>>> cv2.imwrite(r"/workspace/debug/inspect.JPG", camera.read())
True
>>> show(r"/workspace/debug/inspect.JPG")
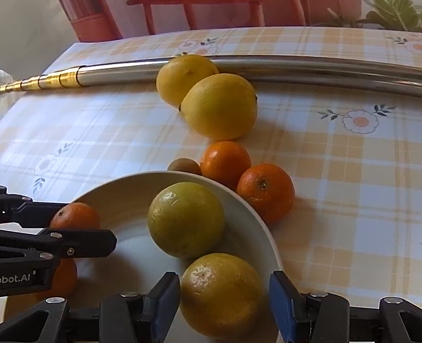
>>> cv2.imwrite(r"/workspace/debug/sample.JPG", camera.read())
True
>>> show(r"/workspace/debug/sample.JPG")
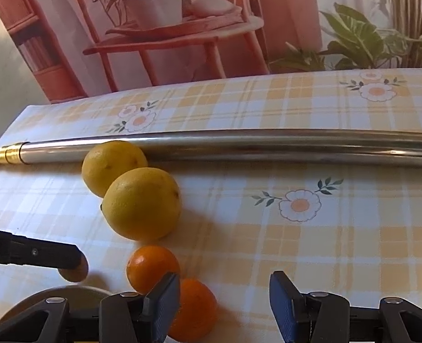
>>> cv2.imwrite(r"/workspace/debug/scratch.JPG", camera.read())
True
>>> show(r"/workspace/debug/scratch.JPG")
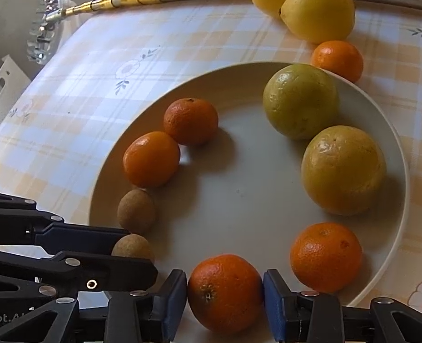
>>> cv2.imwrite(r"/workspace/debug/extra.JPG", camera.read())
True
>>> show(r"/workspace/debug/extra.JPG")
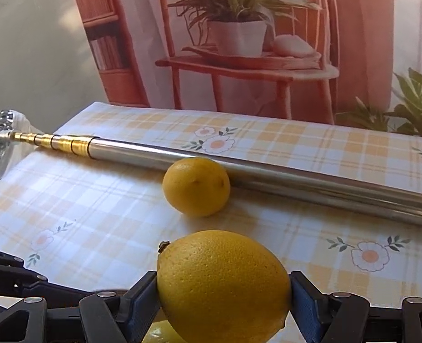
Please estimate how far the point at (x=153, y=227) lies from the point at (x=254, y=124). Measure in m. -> roughly 0.204m
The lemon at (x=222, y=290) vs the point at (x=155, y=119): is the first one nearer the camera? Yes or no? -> yes
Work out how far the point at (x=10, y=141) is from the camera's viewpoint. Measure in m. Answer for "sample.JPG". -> roughly 0.498m
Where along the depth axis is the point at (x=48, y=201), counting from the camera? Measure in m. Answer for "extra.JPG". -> roughly 0.389m
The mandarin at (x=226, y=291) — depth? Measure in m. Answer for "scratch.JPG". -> roughly 0.132m
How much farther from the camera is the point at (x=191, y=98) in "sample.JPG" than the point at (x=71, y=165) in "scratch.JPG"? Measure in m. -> 0.104m
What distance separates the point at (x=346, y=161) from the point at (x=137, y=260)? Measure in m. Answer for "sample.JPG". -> roughly 0.170m
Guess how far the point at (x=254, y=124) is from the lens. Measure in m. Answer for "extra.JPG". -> roughly 0.445m
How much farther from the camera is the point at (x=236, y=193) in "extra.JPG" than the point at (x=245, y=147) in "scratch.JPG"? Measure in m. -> 0.102m
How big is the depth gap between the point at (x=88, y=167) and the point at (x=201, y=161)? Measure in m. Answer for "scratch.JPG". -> roughly 0.050m
